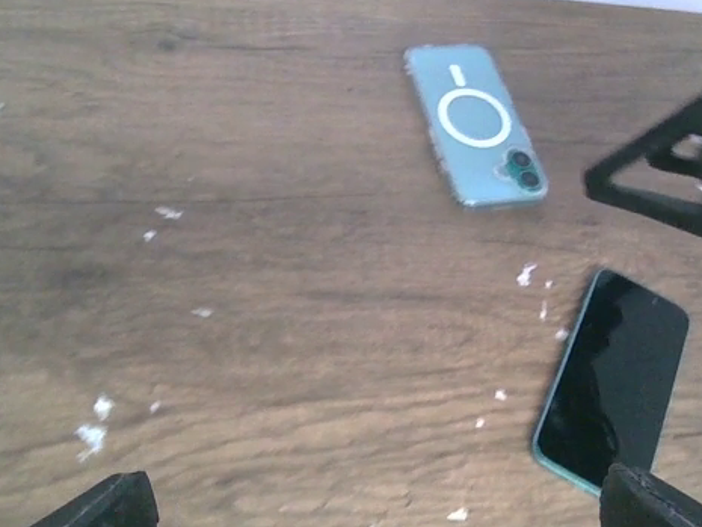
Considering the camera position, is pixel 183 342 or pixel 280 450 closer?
pixel 280 450

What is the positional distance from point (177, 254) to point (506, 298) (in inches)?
8.24

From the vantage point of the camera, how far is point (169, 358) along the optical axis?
32.9cm

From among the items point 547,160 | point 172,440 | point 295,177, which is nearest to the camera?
point 172,440

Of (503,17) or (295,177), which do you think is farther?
(503,17)

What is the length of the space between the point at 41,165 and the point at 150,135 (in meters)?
0.068

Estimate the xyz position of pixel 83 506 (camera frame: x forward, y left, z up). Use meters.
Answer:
(0.077, 0.035, -0.032)

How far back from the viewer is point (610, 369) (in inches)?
14.28

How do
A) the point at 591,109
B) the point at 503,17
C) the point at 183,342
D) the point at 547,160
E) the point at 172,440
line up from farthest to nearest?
the point at 503,17
the point at 591,109
the point at 547,160
the point at 183,342
the point at 172,440

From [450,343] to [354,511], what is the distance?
0.378 feet

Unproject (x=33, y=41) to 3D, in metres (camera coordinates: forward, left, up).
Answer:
(0.422, 0.220, 0.153)

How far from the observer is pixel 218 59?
0.443m

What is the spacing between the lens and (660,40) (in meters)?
0.547

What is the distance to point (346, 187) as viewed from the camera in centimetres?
40.5

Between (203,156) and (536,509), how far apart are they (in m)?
0.300

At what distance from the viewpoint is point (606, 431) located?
0.343 meters

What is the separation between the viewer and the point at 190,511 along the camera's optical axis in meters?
0.293

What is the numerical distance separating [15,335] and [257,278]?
13.4 centimetres

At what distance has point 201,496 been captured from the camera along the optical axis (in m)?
0.298

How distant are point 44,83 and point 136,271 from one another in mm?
157

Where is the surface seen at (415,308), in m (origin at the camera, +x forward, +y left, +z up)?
(0.369, -0.041, -0.029)

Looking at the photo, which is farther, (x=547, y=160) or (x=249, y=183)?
(x=547, y=160)

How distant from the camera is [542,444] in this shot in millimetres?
333
